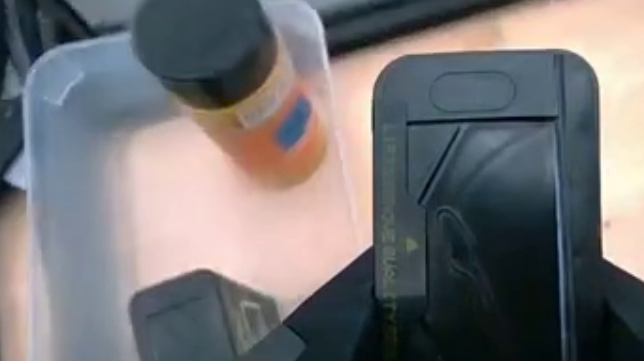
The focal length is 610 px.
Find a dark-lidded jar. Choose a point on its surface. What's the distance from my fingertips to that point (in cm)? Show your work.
Where the fingertips would meet: at (464, 279), depth ≈ 11.0 cm
Dark-lidded jar: at (211, 53), depth ≈ 19.8 cm
Forward = object depth - fingertip depth = 19.8 - 11.0 = 8.8 cm
Right of the fingertips ≈ -7.4 cm
Down from the fingertips ≈ -5.8 cm
Straight-line distance = √(forward² + right² + down²) = √(8.8² + (-7.4)² + (-5.8)²) = 12.9 cm
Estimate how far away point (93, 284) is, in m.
0.275
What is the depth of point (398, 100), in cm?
8.4
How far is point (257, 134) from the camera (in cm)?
23.8
